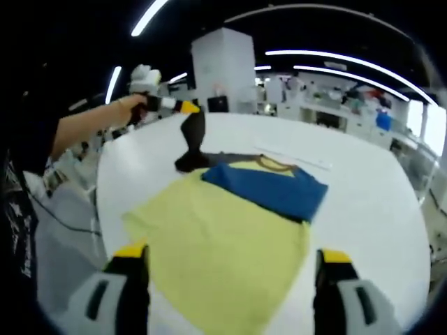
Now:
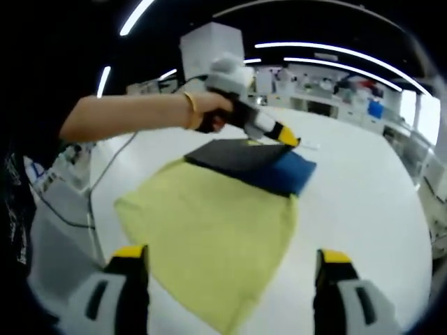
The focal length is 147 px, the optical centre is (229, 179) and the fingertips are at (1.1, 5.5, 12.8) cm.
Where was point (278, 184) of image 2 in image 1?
[290, 208]
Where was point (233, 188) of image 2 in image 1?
[246, 210]
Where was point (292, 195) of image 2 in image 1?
[304, 221]
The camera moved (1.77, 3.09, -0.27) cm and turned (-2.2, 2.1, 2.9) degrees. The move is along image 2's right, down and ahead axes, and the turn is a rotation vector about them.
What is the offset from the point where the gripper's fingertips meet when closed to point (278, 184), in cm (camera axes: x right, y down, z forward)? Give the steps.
Same point in image 1: (290, 208)
Lens distortion: too large to triangulate
Depth by eye: about 27.3 cm
Right of the camera: about 9.5 cm
Down from the camera: about 1.1 cm
Offset = (right, down, depth) - fingertips = (9.5, 1.1, 27.3) - (1.1, 5.5, 12.8) = (8.4, -4.4, 14.5) cm
If I closed now, would that point be between the fingertips? no
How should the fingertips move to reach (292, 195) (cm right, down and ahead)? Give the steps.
Same point in image 1: (304, 221)
Lens distortion: too large to triangulate
Depth by eye: about 24.4 cm
Right of the camera: about 11.3 cm
Down from the camera: about 2.8 cm
Offset = (right, down, depth) - fingertips = (11.3, 2.8, 24.4) - (1.1, 5.5, 12.8) = (10.2, -2.7, 11.6) cm
If I closed now, would that point be between the fingertips? no
